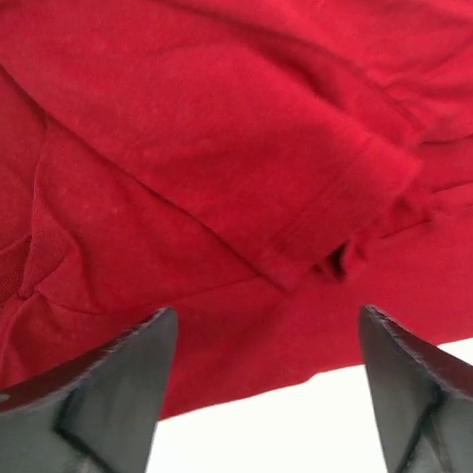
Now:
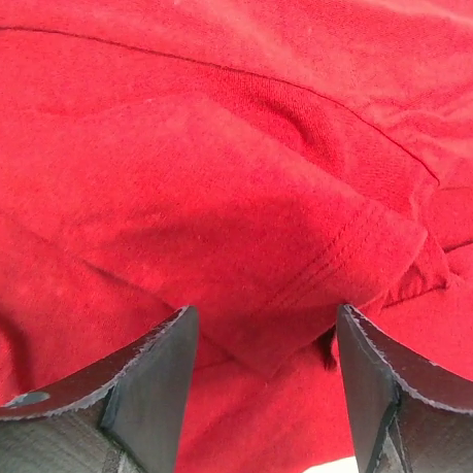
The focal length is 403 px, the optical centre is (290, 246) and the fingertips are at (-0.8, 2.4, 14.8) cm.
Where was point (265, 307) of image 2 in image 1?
[288, 227]
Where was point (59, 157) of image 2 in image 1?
[130, 87]
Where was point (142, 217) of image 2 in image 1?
[193, 144]
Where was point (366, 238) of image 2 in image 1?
[372, 164]
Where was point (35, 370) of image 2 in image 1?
[96, 276]
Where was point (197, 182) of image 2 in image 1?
[241, 113]
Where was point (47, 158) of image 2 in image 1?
[119, 89]
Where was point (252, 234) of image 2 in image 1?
[282, 160]
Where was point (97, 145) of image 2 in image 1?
[162, 79]
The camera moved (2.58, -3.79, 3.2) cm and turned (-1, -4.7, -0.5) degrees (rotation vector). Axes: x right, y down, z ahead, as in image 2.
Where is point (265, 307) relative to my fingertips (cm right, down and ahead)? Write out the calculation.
Same point in image 1: (288, 227)
Lens distortion: small
Without the rotation = (288, 227) rotated by (1, 4.7, 0.5) degrees = (321, 220)
Disparity in y = 220 - 307 = -87 px
Pixels from centre = 220 - 246 = -26 px
Depth = (focal length * move down - pixels from centre * move ahead) / disparity = (403 * (-3.79) - (-26) * 3.2) / (-87) = (-1527.37 - (-83.2)) / (-87) = -1444.17 / (-87) = 16.6 cm
Right of the camera = (x - centre x) * depth / focal length = (265 - 290) * 16.6 / 403 = -1.0 cm
Down from the camera = (y - centre y) * depth / focal length = (307 - 246) * 16.6 / 403 = 2.5 cm
From the fingertips = (right, down, depth) - fingertips = (-1.0, 2.5, 16.6) - (-0.8, 2.4, 14.8) = (-0.2, 0.1, 1.8) cm
Would closing now pinch that exact spot? maybe
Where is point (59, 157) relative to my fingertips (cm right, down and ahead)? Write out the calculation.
Same point in image 1: (130, 87)
Lens distortion: small
Without the rotation = (130, 87) rotated by (1, 4.7, 0.5) degrees = (168, 82)
Disparity in x = 168 - 59 = 109 px
Pixels from centre = 168 - 290 = -122 px
Depth = (focal length * move right - pixels from centre * move ahead) / disparity = (403 * 2.58 - (-122) * 3.2) / 109 = (1039.74 - (-390.4)) / 109 = 1430.14 / 109 = 13.1 cm
Right of the camera = (x - centre x) * depth / focal length = (59 - 290) * 13.1 / 403 = -7.5 cm
Down from the camera = (y - centre y) * depth / focal length = (157 - 246) * 13.1 / 403 = -2.9 cm
From the fingertips = (right, down, depth) - fingertips = (-7.5, -2.9, 13.1) - (-0.8, 2.4, 14.8) = (-6.7, -5.3, -1.7) cm
Would closing now pinch that exact spot? no
